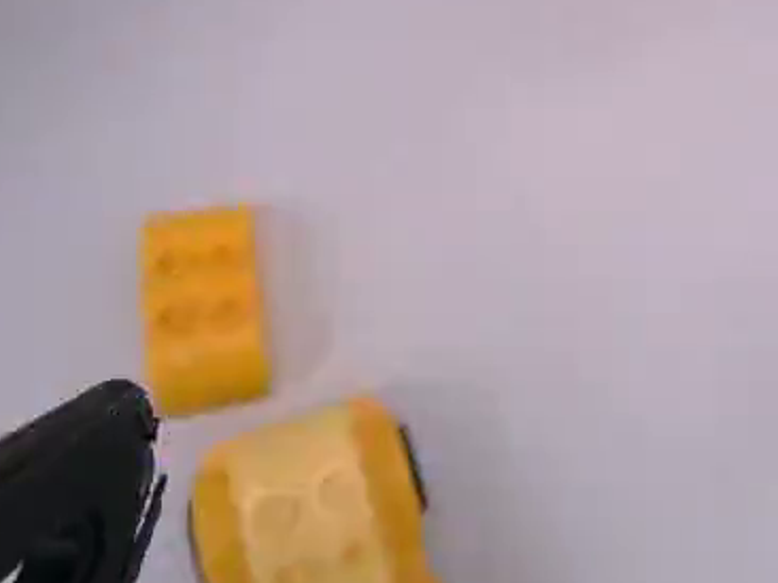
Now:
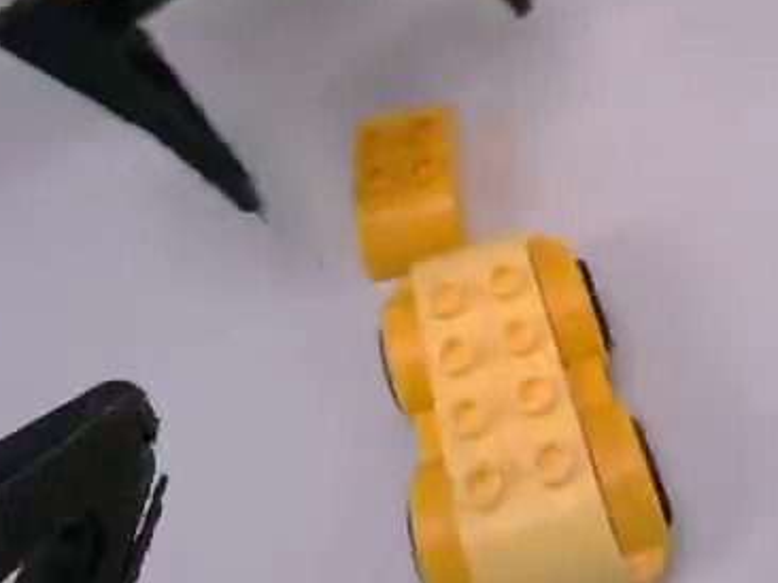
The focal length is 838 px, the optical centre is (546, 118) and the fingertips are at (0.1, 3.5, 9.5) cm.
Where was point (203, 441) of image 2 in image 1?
out of view
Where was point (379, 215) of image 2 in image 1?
[175, 348]
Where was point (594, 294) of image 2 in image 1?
[415, 469]
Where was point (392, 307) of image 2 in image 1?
[203, 480]
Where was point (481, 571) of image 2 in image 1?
out of view
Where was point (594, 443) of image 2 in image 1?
out of view
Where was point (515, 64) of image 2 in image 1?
[312, 137]
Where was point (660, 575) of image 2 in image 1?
out of view
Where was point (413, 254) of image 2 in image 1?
[213, 394]
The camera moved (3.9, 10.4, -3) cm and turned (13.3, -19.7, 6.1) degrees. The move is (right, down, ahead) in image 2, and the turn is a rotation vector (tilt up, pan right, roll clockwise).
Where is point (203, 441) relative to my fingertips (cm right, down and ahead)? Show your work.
In image 1: out of view, so can't triangulate
Estimated depth: about 24.2 cm
Right of the camera = (x - centre x) * depth / focal length = (203 - 546) * 24.2 / 838 = -9.9 cm
Down from the camera = (y - centre y) * depth / focal length = (441 - 118) * 24.2 / 838 = 9.3 cm
From the fingertips = (right, down, depth) - fingertips = (-9.9, 9.3, 24.2) - (0.1, 3.5, 9.5) = (-10.0, 5.8, 14.7) cm
If I closed now, would that point be between the fingertips? no
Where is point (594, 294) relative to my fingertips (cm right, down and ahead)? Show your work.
In image 1: (415, 469)
Lens distortion: small
Without the rotation = (415, 469) rotated by (-13.3, 19.7, -6.1) degrees = (765, 734)
Disparity in y = 734 - 294 = 440 px
Pixels from centre = 734 - 118 = 616 px
Depth = (focal length * move down - pixels from centre * move ahead) / disparity = (838 * 10.4 - 616 * (-3)) / 440 = (8715.2 - (-1848)) / 440 = 10563.2 / 440 = 24.0 cm
Right of the camera = (x - centre x) * depth / focal length = (594 - 546) * 24.0 / 838 = 1.4 cm
Down from the camera = (y - centre y) * depth / focal length = (294 - 118) * 24.0 / 838 = 5.0 cm
From the fingertips = (right, down, depth) - fingertips = (1.4, 5.0, 24.0) - (0.1, 3.5, 9.5) = (1.3, 1.5, 14.5) cm
If I closed now, would that point be between the fingertips? no
